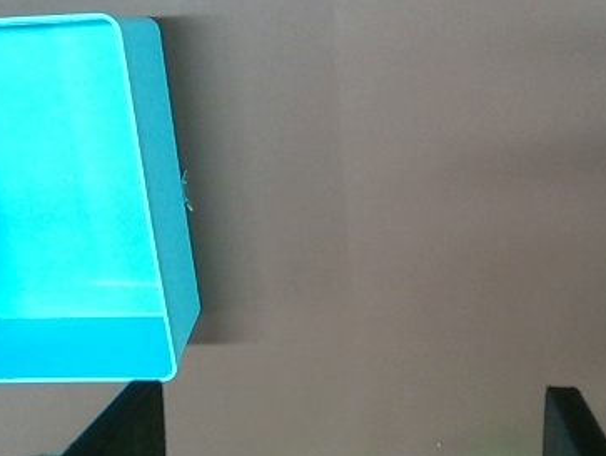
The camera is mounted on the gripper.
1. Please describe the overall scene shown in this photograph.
An open, empty turquoise bin rests on a plain greyish-brown surface at the left side of the view and is partly cut off by the edge of the frame. Two dark gripper fingers are visible along the bottom edge. The remainder of the surface is largely bare.
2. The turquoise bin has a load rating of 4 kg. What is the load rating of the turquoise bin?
4 kg
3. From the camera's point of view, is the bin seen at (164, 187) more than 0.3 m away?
yes
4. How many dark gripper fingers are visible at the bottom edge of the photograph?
Two dark gripper fingers are visible.
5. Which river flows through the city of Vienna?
The Danube
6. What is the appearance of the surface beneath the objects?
Plain, smooth and greyish-brown
